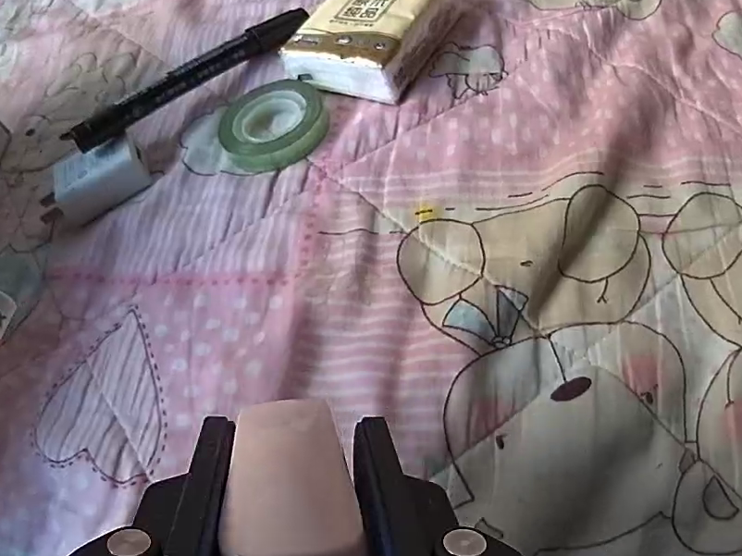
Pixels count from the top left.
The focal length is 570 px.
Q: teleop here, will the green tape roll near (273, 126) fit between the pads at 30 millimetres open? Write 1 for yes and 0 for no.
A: 0
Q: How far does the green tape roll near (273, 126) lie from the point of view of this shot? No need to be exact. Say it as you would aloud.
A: Two hundred forty millimetres
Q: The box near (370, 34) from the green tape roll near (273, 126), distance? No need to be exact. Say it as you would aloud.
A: Fifty-eight millimetres
